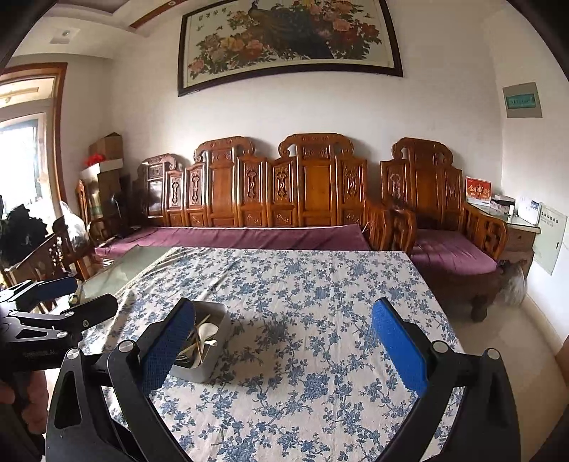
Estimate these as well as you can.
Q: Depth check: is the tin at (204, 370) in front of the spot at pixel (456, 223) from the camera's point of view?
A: Yes.
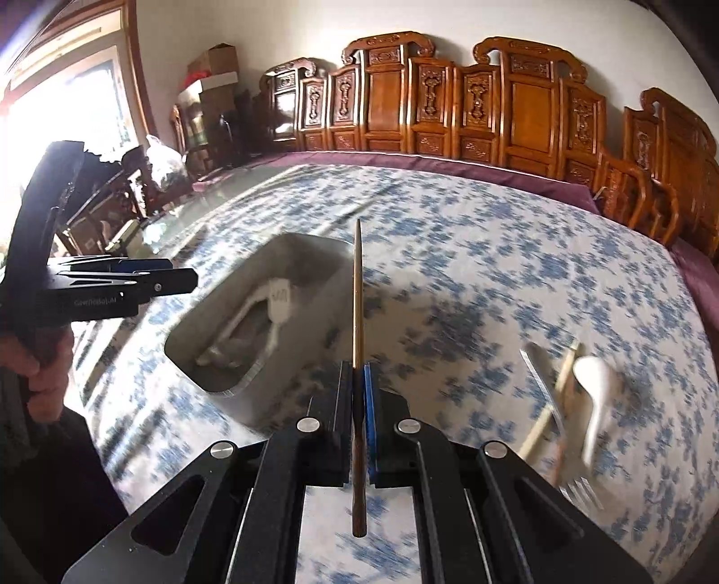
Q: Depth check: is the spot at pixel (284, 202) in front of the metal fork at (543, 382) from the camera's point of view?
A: No.
